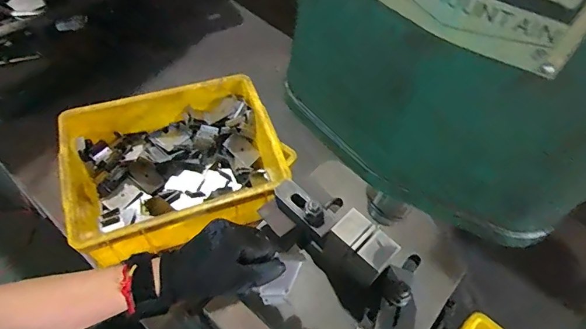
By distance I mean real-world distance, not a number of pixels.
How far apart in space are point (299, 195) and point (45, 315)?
1.005 ft

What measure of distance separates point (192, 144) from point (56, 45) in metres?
0.514

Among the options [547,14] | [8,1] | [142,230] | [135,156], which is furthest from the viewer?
[8,1]

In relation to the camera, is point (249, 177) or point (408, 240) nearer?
point (408, 240)

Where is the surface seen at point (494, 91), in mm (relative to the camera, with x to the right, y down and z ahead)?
(74, -27, 150)

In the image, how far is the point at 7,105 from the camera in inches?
37.12

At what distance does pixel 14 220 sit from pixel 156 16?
987 mm

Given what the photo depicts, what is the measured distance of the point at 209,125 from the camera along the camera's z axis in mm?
748

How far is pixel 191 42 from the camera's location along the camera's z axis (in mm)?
1110

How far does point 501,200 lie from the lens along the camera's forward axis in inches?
7.26

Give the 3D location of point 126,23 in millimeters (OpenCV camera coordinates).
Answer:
(-437, -371, 1075)

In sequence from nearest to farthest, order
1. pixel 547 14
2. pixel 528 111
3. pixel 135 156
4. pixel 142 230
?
pixel 547 14
pixel 528 111
pixel 142 230
pixel 135 156

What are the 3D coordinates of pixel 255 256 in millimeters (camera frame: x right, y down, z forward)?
(-38, 93, 412)

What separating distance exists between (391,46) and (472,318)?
639mm

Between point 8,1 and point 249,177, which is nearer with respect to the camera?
point 249,177

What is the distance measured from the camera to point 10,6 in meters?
0.980

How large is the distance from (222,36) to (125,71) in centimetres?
26.9

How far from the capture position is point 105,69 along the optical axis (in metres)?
1.016

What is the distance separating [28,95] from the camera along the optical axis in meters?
0.959

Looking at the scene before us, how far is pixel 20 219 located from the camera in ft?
5.001

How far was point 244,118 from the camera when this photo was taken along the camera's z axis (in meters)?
0.743

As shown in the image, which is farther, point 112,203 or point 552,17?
point 112,203

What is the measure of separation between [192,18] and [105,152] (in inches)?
23.33
